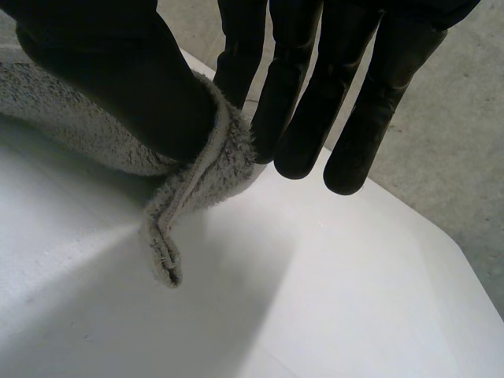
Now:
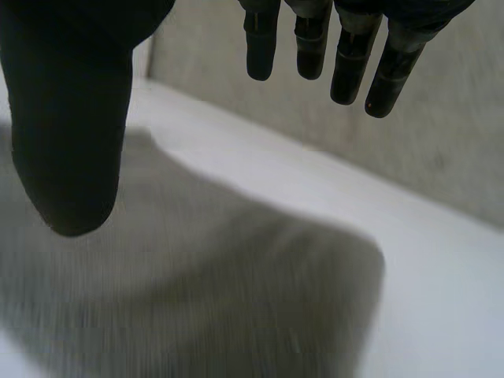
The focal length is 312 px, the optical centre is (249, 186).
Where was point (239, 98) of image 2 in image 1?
out of view
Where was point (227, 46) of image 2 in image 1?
out of view
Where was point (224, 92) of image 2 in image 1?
out of view
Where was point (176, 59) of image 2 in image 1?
out of view
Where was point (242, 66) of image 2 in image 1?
out of view
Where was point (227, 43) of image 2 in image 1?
out of view
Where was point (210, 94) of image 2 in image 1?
out of view
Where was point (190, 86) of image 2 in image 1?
out of view
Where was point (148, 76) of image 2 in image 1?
out of view
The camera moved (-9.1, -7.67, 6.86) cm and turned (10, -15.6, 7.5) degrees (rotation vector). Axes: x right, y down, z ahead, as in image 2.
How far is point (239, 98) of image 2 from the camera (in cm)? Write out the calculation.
In image 1: out of view, so can't triangulate
Depth ≈ 76.3 cm
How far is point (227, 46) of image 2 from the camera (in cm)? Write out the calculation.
In image 1: out of view, so can't triangulate
Depth ≈ 75.2 cm
